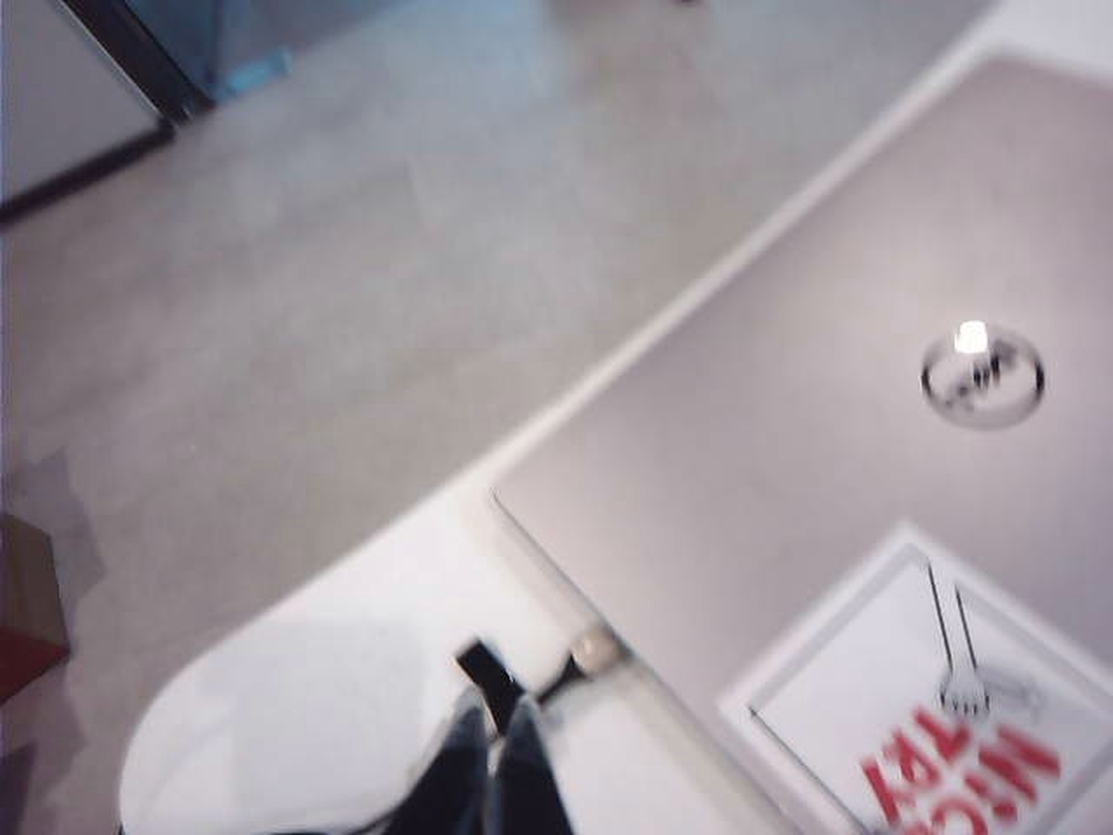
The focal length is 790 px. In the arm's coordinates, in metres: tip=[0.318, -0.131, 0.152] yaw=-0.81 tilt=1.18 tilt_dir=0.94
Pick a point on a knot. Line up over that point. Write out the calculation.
Knot: pixel (487, 670)
Going straight down, the gripper lands: below the picture
Gap right in the picture ~ -0.100 m
Gap up in the picture ~ 0.079 m
Picture right, in the arm's axes = (cos(yaw), sin(yaw)) = (cos(-0.81), sin(-0.81)) = (0.689, -0.724)
Picture up, in the arm's axes = (-sin(yaw), cos(yaw)) = (0.724, 0.689)
Move = gap right * picture right + gap up * picture up = -0.100 * (0.689, -0.724) + 0.079 * (0.724, 0.689) = (-0.012, 0.127) m
Goal = tip + move = (0.318, -0.131) + (-0.012, 0.127) = (0.306, -0.004) m
Distance to move = sqrt((-0.012)**2 + 0.127**2) = 0.128 m
Lined up already (within 0.02 m)? 0.128 >= 0.02, so no
